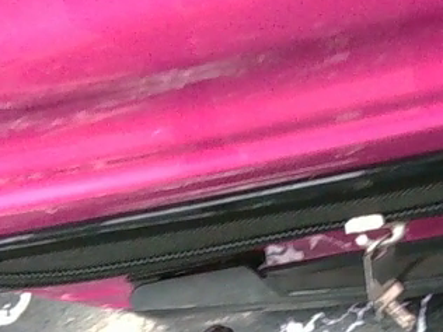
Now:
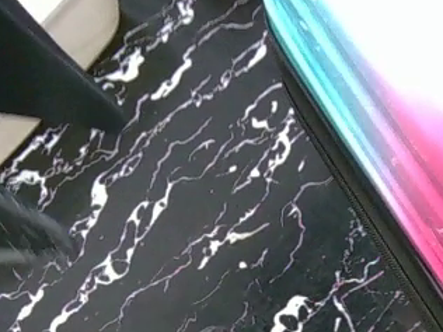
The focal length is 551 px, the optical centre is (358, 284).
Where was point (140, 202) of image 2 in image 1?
out of view
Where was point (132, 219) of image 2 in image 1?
out of view
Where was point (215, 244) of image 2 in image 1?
out of view
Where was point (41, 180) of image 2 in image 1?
out of view
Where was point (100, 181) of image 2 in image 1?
out of view
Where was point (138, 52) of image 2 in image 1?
out of view
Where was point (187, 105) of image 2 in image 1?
out of view
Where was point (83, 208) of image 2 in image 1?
out of view
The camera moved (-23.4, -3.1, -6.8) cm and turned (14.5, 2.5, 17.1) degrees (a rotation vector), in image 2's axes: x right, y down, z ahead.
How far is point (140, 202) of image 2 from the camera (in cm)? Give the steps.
Match in image 1: out of view, so can't triangulate
Depth by eye ≈ 46.2 cm
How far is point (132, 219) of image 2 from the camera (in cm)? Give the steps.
Match in image 1: out of view, so can't triangulate
Depth by eye ≈ 45.7 cm
